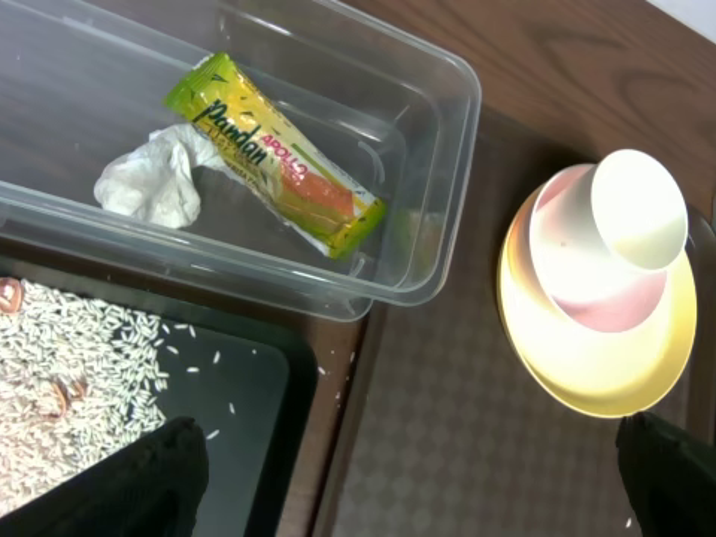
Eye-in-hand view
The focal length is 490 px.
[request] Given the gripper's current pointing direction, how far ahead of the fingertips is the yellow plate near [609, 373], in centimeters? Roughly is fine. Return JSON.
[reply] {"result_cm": 23}
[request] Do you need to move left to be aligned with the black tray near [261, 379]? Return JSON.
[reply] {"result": true}
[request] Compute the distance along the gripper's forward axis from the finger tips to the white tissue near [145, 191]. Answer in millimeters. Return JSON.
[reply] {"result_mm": 168}
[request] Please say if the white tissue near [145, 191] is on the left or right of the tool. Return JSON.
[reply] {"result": "left"}
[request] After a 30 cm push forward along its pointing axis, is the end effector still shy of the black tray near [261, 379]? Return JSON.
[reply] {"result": false}
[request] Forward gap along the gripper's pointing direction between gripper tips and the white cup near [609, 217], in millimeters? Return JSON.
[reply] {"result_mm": 208}
